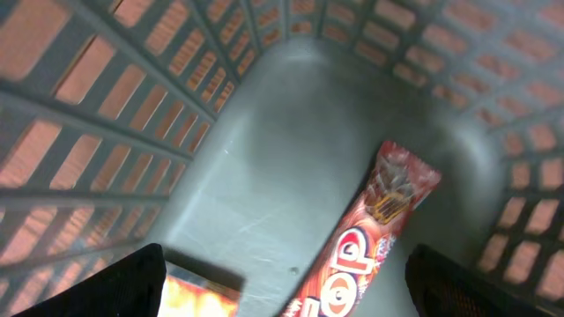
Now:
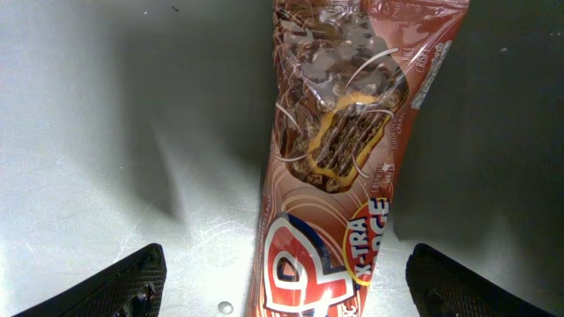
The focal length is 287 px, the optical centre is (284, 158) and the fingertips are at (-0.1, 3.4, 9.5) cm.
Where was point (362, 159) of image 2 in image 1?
[393, 216]
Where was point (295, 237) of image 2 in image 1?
[357, 237]
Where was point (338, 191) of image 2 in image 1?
[382, 224]
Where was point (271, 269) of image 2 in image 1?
[340, 249]
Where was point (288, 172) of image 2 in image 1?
[364, 210]
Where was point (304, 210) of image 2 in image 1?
[365, 228]
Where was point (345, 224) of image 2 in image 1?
[379, 238]
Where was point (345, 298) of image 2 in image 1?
[367, 273]
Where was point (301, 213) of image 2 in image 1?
[363, 229]
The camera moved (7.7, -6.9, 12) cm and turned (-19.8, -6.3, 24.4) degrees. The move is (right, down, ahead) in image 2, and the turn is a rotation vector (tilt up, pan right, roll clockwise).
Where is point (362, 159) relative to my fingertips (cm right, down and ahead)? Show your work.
In image 1: (393, 216)
Lens distortion: small
Corrected for the turn = (393, 216) rotated by (19.8, 6.3, -24.4) degrees = (426, 58)
Shift in y = 58 - 159 = -101 px
Pixels from centre = 58 - 158 = -100 px
Depth = (focal length * move down - pixels from centre * move ahead) / shift = (287 * (-6.9) - (-100) * 12) / (-101) = (-1980.3 - (-1200)) / (-101) = -780.3 / (-101) = 7.7 cm
Right of the camera = (x - centre x) * depth / focal length = (362 - 284) * 7.7 / 287 = 2.1 cm
Down from the camera = (y - centre y) * depth / focal length = (159 - 158) * 7.7 / 287 = 0.0 cm
From the fingertips = (right, down, depth) - fingertips = (2.1, 0.0, 7.7) - (-0.1, 3.4, 9.5) = (2.2, -3.4, -1.8) cm
Is that point where the fingertips would close? no
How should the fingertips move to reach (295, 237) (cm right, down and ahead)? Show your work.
In image 1: (357, 237)
Lens distortion: small
Corrected for the turn = (357, 237) rotated by (19.8, 6.3, -24.4) degrees = (396, 95)
Shift in y = 95 - 237 = -142 px
Pixels from centre = 95 - 158 = -63 px
Depth = (focal length * move down - pixels from centre * move ahead) / shift = (287 * (-6.9) - (-63) * 12) / (-142) = (-1980.3 - (-756)) / (-142) = -1224.3 / (-142) = 8.6 cm
Right of the camera = (x - centre x) * depth / focal length = (295 - 284) * 8.6 / 287 = 0.3 cm
Down from the camera = (y - centre y) * depth / focal length = (237 - 158) * 8.6 / 287 = 2.4 cm
From the fingertips = (right, down, depth) - fingertips = (0.3, 2.4, 8.6) - (-0.1, 3.4, 9.5) = (0.4, -1.0, -0.9) cm
Is that point where the fingertips would close? maybe
